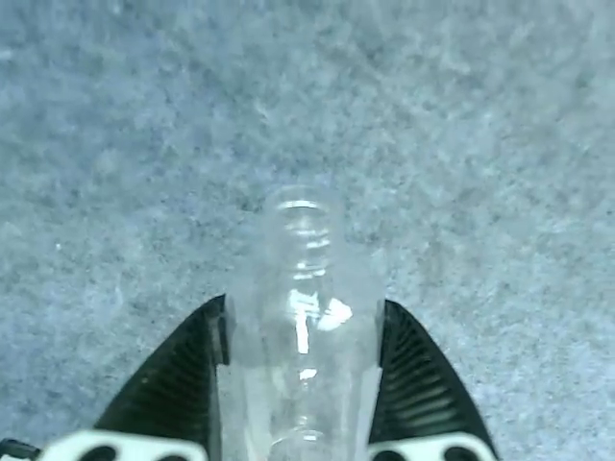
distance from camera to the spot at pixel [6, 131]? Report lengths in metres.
Around 0.124 metres.
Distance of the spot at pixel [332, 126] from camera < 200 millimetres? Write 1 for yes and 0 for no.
1
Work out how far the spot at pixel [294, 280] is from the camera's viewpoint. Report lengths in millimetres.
Close to 133 millimetres.
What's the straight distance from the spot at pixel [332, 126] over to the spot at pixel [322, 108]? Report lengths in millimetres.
I'd say 6 millimetres.
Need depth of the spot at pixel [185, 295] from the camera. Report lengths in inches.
Estimated at 5.7 inches.
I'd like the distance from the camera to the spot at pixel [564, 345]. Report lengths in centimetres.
Around 16.0 centimetres.
